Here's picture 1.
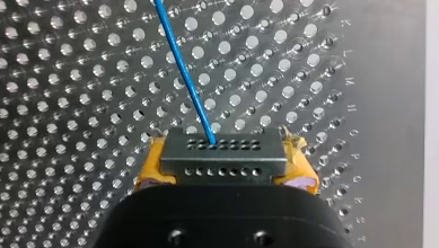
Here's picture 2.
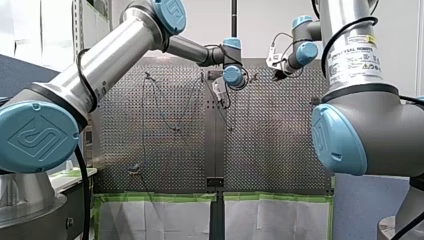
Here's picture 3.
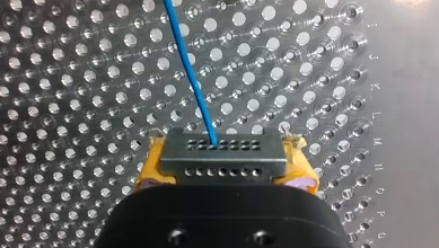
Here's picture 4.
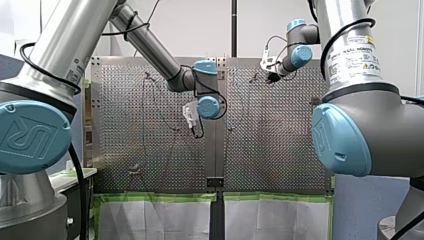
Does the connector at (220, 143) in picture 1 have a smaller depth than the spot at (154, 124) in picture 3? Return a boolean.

true

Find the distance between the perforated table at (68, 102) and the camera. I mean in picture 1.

roughly 0.284 meters

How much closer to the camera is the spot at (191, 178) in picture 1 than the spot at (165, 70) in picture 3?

0.133 meters

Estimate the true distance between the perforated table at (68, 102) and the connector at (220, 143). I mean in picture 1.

roughly 0.203 meters

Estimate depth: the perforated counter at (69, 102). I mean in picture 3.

roughly 0.275 meters

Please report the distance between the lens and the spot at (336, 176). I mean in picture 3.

roughly 0.257 meters

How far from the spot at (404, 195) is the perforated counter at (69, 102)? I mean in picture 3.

roughly 0.271 meters

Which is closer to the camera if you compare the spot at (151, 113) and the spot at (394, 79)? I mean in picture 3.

the spot at (394, 79)

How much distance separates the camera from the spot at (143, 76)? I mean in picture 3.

roughly 0.257 meters

